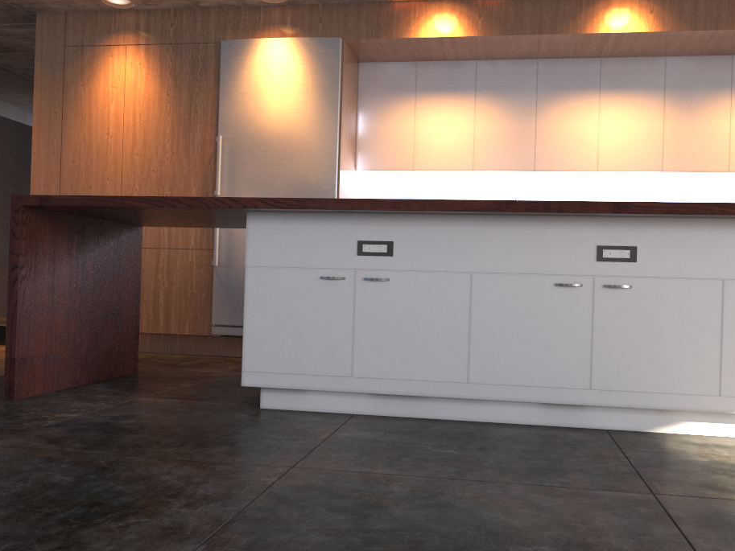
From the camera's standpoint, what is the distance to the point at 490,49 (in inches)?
216

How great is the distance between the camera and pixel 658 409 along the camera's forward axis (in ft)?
9.65

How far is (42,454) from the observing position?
2358 mm

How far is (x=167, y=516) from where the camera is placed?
1.77 m

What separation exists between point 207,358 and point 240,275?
671 millimetres

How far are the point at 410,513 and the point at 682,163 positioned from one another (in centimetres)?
453

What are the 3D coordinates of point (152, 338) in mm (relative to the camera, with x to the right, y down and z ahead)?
(-1704, 499, 5703)

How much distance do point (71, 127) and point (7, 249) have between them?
6.93ft

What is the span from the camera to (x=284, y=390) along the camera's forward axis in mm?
3305

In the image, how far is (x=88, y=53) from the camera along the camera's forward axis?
5.79 meters

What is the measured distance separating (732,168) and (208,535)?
16.7 feet

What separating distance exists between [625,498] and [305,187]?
380 centimetres

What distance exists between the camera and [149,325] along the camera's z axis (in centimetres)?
565

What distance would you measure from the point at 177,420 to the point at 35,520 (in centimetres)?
127

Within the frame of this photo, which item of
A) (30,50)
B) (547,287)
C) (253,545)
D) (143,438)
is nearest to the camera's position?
(253,545)

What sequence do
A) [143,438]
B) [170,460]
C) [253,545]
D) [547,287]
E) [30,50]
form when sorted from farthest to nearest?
[30,50], [547,287], [143,438], [170,460], [253,545]

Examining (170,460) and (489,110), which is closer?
(170,460)

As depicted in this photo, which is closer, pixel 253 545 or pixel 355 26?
pixel 253 545

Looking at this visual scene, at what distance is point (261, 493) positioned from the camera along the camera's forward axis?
6.53ft

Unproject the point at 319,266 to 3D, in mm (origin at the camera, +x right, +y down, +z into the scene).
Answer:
(-217, -40, 3224)

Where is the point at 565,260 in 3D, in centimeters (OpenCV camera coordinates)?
(85, -7, 302)

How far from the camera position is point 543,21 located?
16.8 ft

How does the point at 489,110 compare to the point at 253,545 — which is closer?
the point at 253,545
